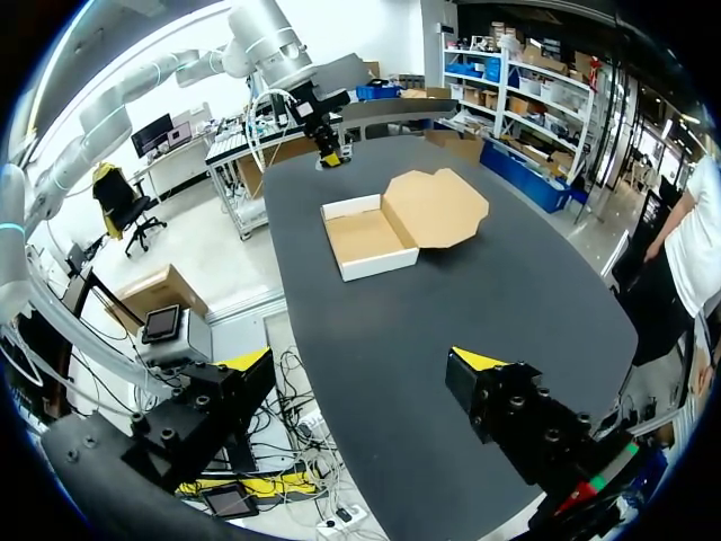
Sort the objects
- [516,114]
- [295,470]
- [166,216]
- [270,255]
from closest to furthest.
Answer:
1. [295,470]
2. [270,255]
3. [516,114]
4. [166,216]

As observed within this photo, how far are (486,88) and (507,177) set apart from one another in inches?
59.05

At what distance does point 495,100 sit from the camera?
208.4cm

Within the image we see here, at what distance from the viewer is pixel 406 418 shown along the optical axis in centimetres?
27.0

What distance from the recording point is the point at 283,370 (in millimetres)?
1047

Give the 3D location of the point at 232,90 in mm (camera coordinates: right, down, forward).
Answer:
(-1728, -2393, 2105)

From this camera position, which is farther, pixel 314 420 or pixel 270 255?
pixel 270 255

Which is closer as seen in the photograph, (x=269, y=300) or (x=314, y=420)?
(x=314, y=420)

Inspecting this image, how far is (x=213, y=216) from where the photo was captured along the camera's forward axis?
2.054 metres

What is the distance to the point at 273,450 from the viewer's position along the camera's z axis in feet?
2.384

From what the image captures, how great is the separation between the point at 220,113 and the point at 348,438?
11.807 feet

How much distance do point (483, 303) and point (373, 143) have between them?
2.651 feet

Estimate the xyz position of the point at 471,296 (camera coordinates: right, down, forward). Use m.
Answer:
(0.193, 0.046, 0.389)

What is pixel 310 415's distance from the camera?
890mm

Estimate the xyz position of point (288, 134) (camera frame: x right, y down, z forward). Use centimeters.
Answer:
(-47.7, -88.1, 130.1)

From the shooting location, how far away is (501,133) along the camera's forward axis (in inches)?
90.70

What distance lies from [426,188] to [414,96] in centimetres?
234.1

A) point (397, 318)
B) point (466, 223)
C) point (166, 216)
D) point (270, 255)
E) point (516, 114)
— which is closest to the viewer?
point (397, 318)

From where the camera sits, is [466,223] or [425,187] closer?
[466,223]

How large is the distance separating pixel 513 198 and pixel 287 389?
1187 millimetres

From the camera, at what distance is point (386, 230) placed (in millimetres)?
516

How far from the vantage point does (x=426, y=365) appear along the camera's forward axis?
318mm

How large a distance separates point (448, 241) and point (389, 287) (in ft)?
0.447
